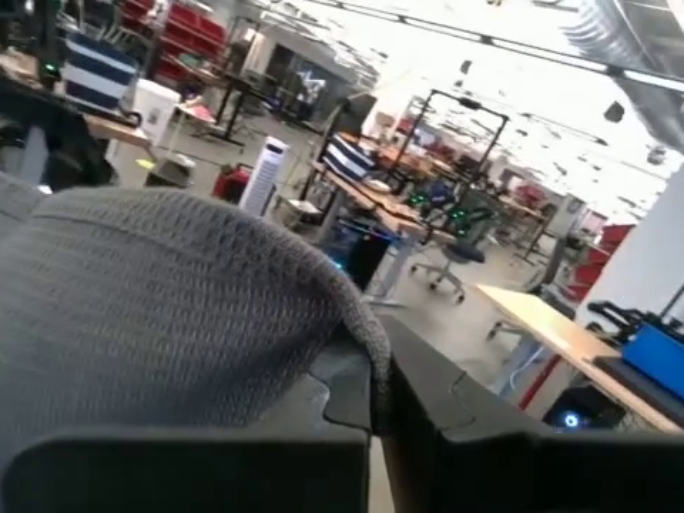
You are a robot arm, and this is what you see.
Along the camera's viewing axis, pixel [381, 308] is 12ft out.
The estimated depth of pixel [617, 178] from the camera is 15ft.
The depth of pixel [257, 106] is 17ft.
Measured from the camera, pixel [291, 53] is 17ft away.
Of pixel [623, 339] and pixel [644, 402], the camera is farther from pixel [623, 339].
